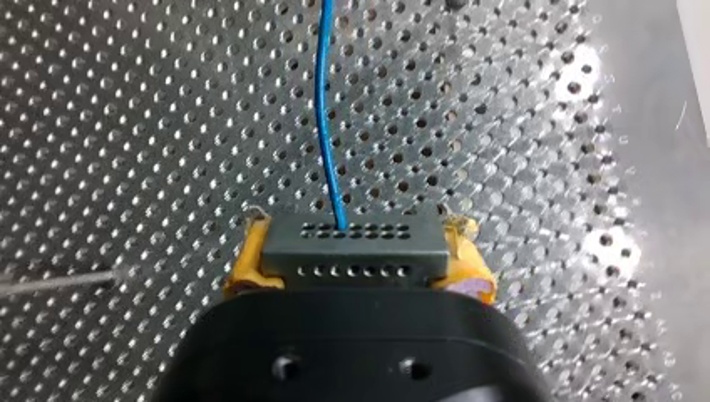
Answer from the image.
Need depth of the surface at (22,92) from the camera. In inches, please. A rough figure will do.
around 15 inches

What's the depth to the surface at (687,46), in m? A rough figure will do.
around 0.32 meters

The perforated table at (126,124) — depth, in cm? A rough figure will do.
around 37 centimeters

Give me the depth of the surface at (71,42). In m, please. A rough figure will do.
around 0.38 meters

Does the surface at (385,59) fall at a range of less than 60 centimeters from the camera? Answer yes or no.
yes

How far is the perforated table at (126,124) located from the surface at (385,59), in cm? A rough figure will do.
around 20 centimeters

